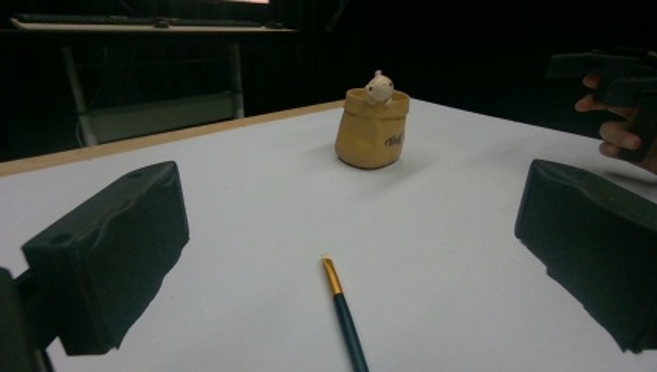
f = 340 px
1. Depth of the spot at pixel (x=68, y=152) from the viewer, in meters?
0.435 m
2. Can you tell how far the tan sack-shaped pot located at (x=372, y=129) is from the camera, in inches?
14.4 in
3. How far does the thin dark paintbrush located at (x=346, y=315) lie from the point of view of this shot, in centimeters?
19.0 cm
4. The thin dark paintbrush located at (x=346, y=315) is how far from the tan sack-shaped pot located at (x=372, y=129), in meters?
0.224 m
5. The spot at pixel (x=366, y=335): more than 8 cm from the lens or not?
yep
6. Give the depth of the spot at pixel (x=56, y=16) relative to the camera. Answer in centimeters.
120.2 cm
